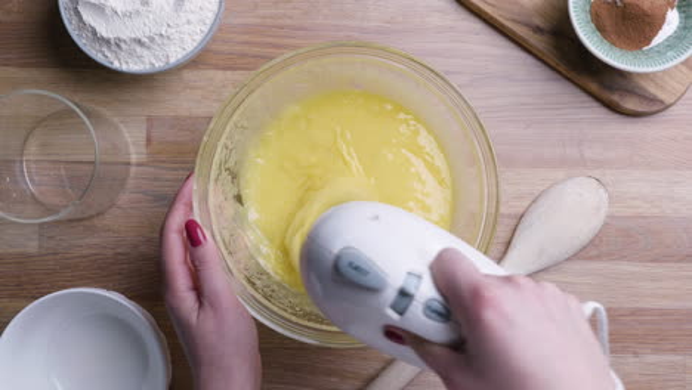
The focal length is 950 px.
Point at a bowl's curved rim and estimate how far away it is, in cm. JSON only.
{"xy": [354, 43], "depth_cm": 75.3}
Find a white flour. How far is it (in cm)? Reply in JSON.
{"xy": [667, 27], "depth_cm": 80.5}
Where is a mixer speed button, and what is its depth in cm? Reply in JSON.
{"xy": [360, 269], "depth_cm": 60.8}
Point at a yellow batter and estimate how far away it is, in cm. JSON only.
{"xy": [339, 170], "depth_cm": 75.6}
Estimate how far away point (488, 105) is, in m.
0.811
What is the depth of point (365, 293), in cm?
61.0
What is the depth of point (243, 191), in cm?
77.4
